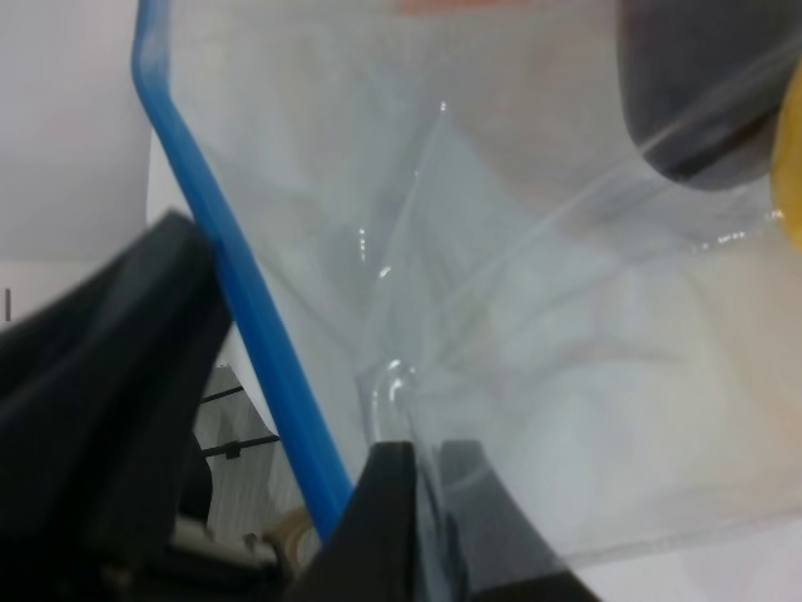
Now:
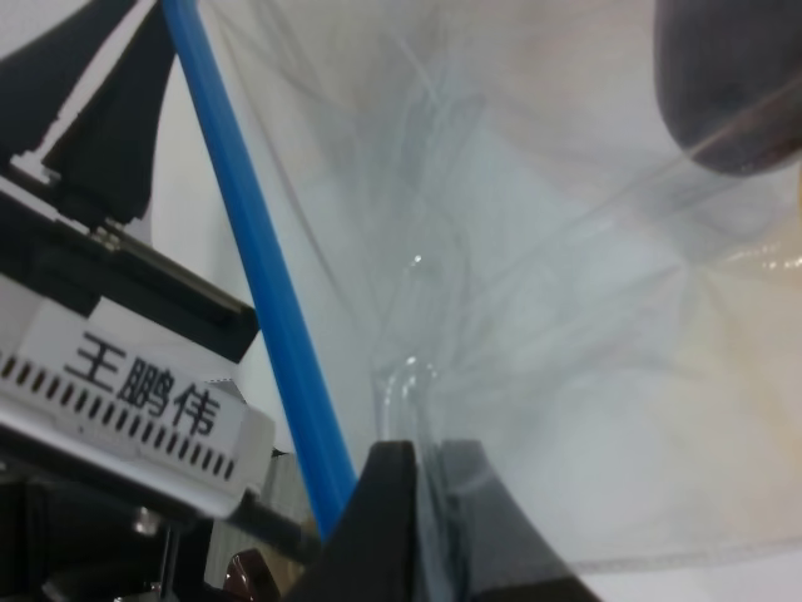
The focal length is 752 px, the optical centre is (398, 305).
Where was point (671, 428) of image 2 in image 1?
[667, 409]
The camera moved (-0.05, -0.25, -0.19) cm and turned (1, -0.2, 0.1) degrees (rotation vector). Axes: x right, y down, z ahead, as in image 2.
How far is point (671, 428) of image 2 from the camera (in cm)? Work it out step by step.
Match in image 1: (667, 409)
Lens distortion: small
Corrected for the turn = (667, 409) rotated by (-1, 0.2, -0.1) degrees = (671, 422)
Shift in y = 422 − 428 = -6 px, too small to triangulate
Depth by eye ≈ 27.1 cm
